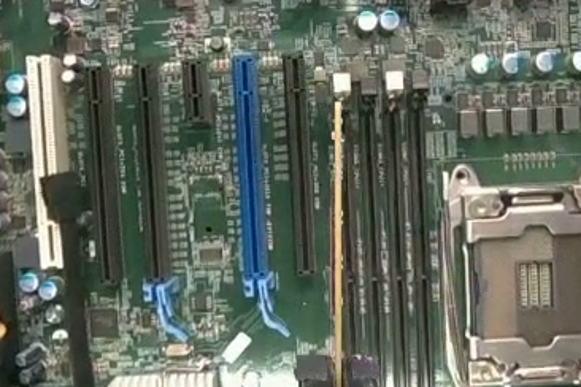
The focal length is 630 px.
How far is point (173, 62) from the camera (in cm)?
26.1
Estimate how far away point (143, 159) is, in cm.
25.6
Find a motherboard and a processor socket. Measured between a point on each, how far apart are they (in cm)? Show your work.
Motherboard: at (496, 84), depth ~ 26.0 cm
Processor socket: at (534, 275), depth ~ 26.1 cm
Offset across the image ~ 8.1 cm
Depth offset = 26.1 - 26.0 = 0.1 cm
Distance = sqrt(offset across the image**2 + depth offset**2) = sqrt(8.1**2 + 0.1**2) = 8.1 cm
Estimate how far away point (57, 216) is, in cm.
24.1
